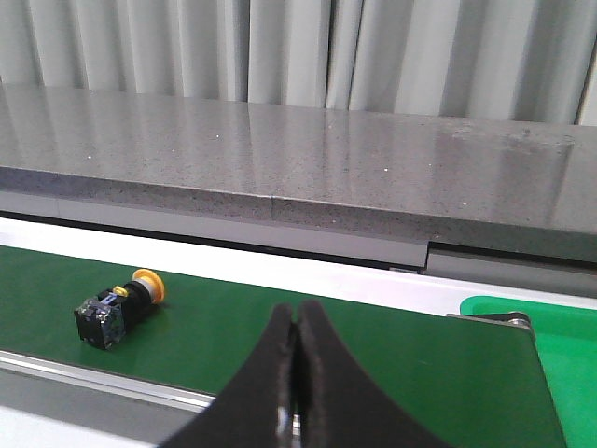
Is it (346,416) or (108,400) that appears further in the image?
(108,400)

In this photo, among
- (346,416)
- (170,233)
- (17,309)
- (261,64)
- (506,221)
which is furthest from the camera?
(261,64)

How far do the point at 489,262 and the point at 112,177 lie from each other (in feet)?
1.831

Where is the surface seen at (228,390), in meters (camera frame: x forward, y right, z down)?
(0.075, -0.011, 0.029)

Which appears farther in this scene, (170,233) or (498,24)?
(498,24)

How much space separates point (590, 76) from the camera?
3.551 feet

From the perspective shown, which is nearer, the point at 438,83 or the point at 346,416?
the point at 346,416

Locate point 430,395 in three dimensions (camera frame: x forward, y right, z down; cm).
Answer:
(35.5, 10.3, 13.9)

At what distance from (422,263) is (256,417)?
2.017 ft

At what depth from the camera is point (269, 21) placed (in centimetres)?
116.9

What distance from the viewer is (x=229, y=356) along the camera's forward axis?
389mm

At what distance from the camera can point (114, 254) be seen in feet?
2.216

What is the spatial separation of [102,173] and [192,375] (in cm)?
45.4

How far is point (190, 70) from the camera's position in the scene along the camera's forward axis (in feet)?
4.162

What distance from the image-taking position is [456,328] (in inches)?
16.89

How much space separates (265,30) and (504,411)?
106.0 centimetres

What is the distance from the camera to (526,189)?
2.304ft

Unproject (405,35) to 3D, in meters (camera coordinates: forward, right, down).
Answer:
(1.138, 0.270, -0.436)

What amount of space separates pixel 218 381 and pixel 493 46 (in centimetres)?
104.9

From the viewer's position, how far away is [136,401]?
0.370 metres

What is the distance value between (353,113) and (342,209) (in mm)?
592

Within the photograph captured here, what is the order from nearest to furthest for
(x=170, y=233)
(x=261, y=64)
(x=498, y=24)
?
(x=170, y=233)
(x=498, y=24)
(x=261, y=64)

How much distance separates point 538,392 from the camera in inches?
14.17
